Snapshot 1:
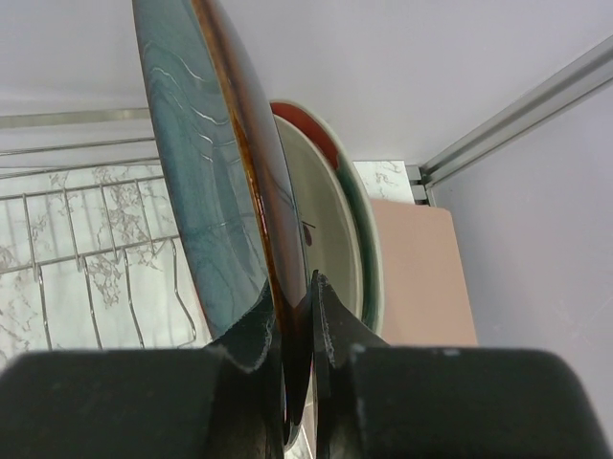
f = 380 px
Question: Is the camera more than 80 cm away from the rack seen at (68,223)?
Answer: nope

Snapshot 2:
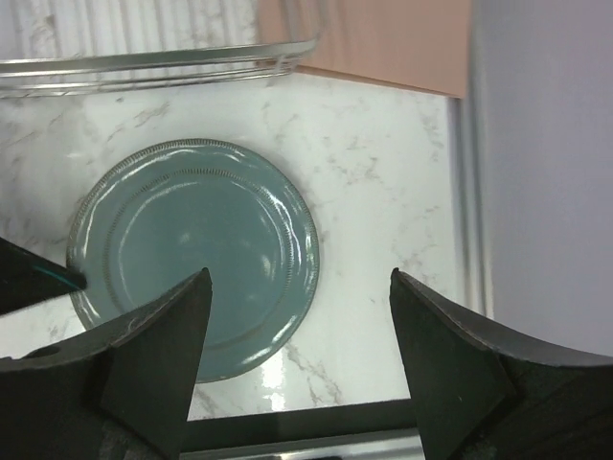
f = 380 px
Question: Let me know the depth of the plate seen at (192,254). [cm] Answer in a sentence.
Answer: From where the picture was taken, the plate seen at (192,254) is about 36.0 cm away.

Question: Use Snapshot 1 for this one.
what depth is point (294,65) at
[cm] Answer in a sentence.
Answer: Point (294,65) is at a depth of 28.0 cm.

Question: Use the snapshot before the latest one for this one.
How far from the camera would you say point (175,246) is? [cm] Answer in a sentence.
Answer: The estimated depth of point (175,246) from the camera is 36.6 cm.

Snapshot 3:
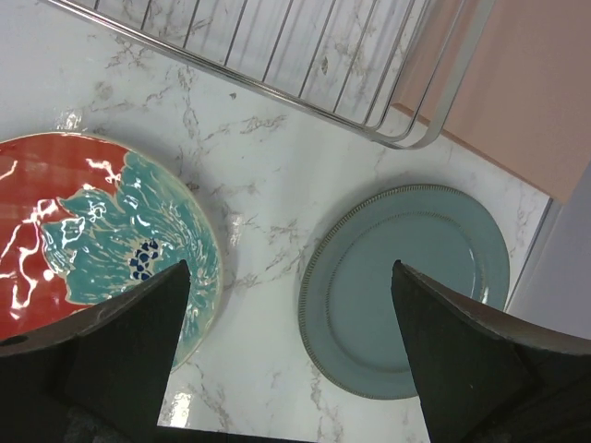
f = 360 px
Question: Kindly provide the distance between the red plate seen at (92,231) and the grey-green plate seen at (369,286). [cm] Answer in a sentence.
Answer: The Euclidean distance from the red plate seen at (92,231) to the grey-green plate seen at (369,286) measures 24.4 cm.

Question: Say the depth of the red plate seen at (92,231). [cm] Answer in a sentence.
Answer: The range from the camera to the red plate seen at (92,231) is 27.8 cm.

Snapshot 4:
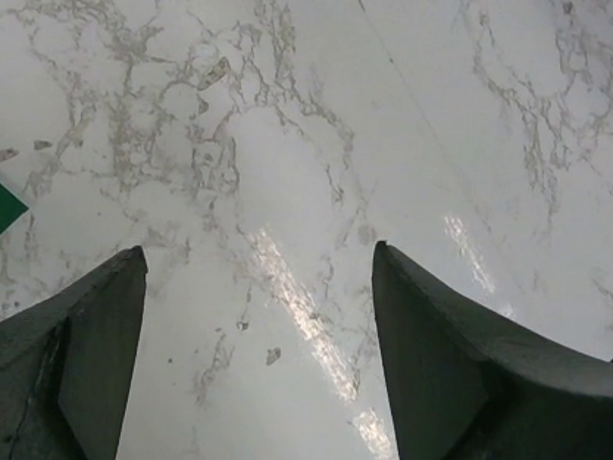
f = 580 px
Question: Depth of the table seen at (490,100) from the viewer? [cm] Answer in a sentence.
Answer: The image puts the table seen at (490,100) at a depth of 40.3 cm.

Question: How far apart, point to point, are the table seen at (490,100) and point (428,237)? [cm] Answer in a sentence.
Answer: As the crow flies, the table seen at (490,100) to point (428,237) is 11.0 cm.

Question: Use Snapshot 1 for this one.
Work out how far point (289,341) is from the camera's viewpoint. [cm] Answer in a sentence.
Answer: From where the picture was taken, point (289,341) is about 9.2 cm away.

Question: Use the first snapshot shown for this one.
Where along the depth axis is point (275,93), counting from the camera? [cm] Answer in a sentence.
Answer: Along the camera's viewing axis, point (275,93) is 31.3 cm out.

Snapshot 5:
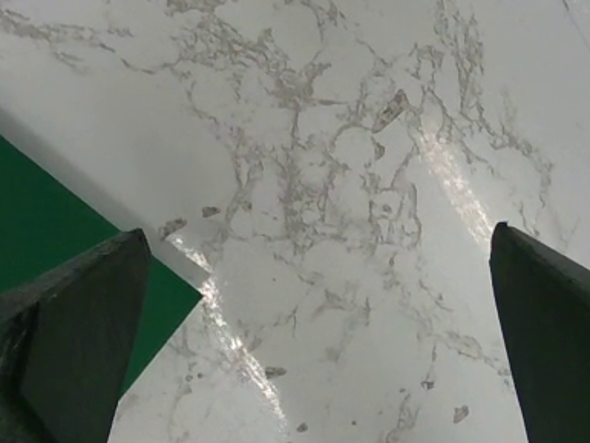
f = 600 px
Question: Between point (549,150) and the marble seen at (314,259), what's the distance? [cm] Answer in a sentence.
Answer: The real-world distance between point (549,150) and the marble seen at (314,259) is approximately 14.0 cm.

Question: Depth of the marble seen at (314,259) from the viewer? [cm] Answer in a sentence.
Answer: The marble seen at (314,259) has a depth from the camera of 31.4 cm.

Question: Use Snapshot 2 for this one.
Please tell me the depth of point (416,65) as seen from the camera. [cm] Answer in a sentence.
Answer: In camera coordinates, point (416,65) has a depth of 40.0 cm.

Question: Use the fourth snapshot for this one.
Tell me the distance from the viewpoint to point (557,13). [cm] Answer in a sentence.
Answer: The z-distance from the camera to point (557,13) is 43.2 cm.

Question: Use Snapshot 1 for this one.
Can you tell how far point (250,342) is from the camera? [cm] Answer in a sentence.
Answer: The depth of point (250,342) is 8.1 cm.

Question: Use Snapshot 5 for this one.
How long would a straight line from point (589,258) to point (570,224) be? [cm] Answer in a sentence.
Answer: The distance separating point (589,258) and point (570,224) is roughly 2.2 cm.

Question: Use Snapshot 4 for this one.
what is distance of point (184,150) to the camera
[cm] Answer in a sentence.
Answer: The camera is separated from point (184,150) by 32.3 cm.

